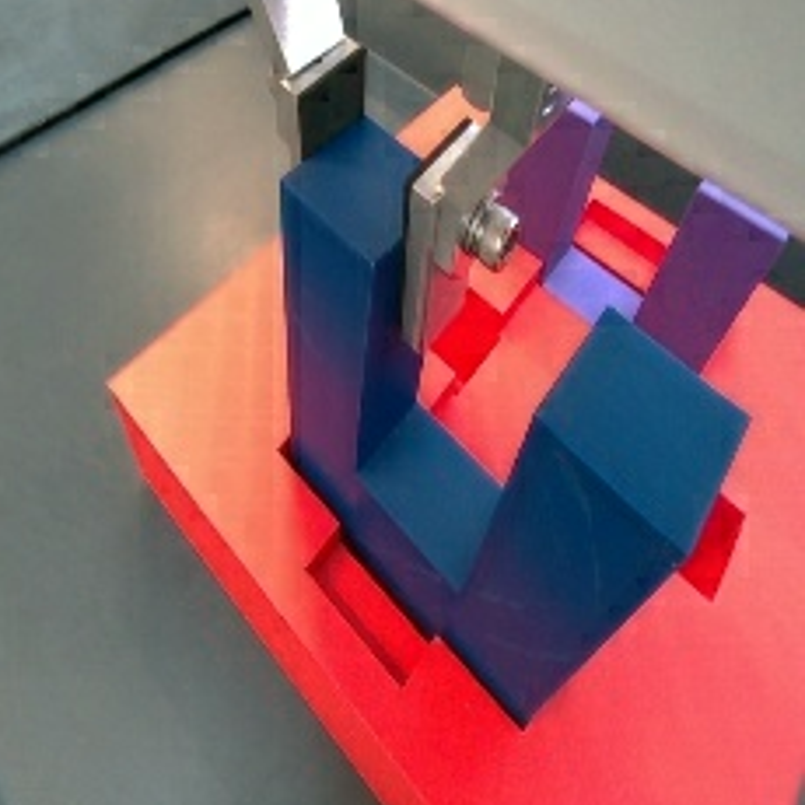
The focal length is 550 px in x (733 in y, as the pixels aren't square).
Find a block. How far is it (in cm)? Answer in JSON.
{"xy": [624, 463], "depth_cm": 9.9}
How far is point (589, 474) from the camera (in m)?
0.100
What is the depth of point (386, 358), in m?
0.145
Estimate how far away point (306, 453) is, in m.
0.186
